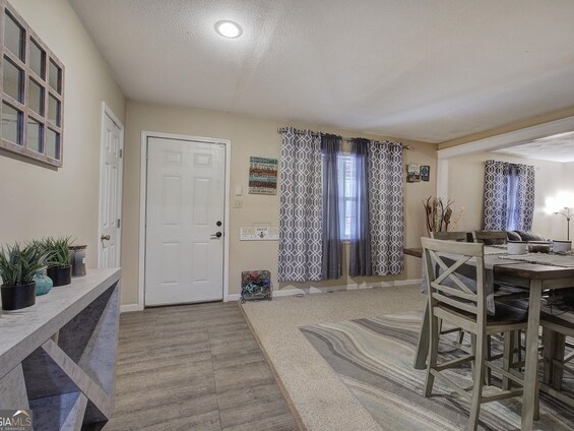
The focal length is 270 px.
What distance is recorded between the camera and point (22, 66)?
1218 mm

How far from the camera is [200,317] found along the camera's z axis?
9.85ft

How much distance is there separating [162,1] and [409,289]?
4463 mm

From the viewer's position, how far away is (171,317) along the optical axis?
2996 millimetres

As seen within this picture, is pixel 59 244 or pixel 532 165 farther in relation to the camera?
pixel 532 165

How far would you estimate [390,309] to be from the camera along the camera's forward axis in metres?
3.31

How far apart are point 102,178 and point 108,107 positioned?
2.19 ft

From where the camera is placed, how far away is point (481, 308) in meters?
1.40

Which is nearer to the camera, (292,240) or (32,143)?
(32,143)

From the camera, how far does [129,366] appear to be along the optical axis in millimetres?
2058

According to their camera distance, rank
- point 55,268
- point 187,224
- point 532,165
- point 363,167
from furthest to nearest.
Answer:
point 532,165
point 363,167
point 187,224
point 55,268

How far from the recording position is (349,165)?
407cm

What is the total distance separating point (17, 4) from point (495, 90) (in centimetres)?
358

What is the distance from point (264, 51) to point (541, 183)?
6814mm

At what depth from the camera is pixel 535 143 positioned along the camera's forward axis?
439 cm

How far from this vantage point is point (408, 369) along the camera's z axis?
201 cm

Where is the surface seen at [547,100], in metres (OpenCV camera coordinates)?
(2.73, -1.21, 2.78)

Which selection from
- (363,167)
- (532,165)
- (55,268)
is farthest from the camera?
(532,165)

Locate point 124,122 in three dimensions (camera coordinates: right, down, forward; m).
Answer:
(-1.85, -1.06, 3.15)

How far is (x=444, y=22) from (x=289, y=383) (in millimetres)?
2631

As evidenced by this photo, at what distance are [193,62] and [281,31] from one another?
898mm

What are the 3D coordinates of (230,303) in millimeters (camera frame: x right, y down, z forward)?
(-716, 1114, 3461)
